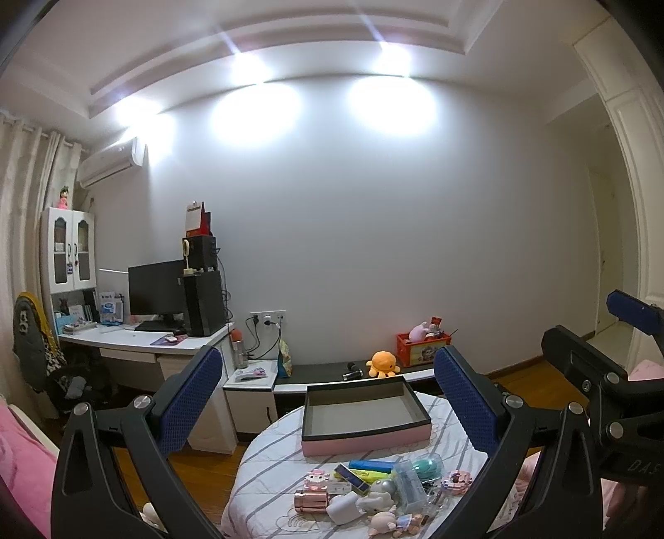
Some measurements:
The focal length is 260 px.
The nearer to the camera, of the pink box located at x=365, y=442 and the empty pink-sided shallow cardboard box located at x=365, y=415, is the pink box.
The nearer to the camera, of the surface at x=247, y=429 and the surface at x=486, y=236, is the surface at x=247, y=429.
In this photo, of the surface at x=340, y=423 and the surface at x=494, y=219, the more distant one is the surface at x=494, y=219.
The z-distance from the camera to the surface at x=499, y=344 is 1.68 metres.
